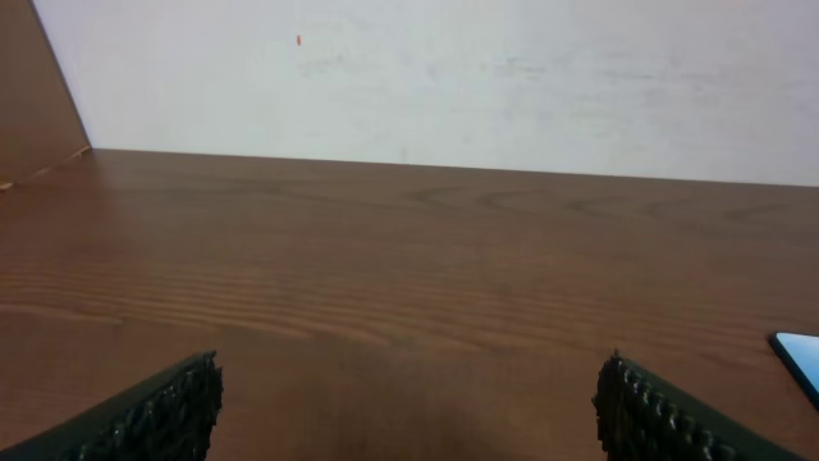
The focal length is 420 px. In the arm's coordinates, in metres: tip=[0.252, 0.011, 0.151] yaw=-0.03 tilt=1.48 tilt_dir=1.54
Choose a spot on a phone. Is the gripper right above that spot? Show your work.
Phone: at (795, 346)
Where the gripper would land: below the image
Offset right in the image ≈ 0.300 m
Offset up in the image ≈ 0.163 m
Image right, in the arm's axes = (cos(yaw), sin(yaw)) = (cos(-0.03), sin(-0.03)) = (1.000, -0.030)
Image up, in the arm's axes = (-sin(yaw), cos(yaw)) = (0.030, 1.000)
Move = offset right · image right + offset up · image up = 0.300 · (1.000, -0.030) + 0.163 · (0.030, 1.000) = (0.305, 0.154) m
Goal = tip + move = (0.252, 0.011) + (0.305, 0.154) = (0.557, 0.165) m
Length of the move = √(0.305² + 0.154²) = 0.342 m
Lined up (within 0.02 m)? 0.342 ≥ 0.02, so no
